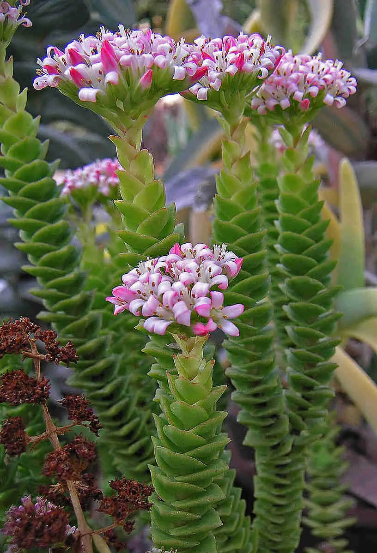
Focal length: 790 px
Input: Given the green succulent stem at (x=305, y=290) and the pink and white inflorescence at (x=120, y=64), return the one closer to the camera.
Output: pink and white inflorescence
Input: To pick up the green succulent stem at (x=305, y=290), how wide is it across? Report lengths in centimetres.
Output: 2.0
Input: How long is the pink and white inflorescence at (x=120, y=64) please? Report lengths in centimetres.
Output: 4.5
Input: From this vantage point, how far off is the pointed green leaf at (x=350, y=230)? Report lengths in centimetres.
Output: 38.6
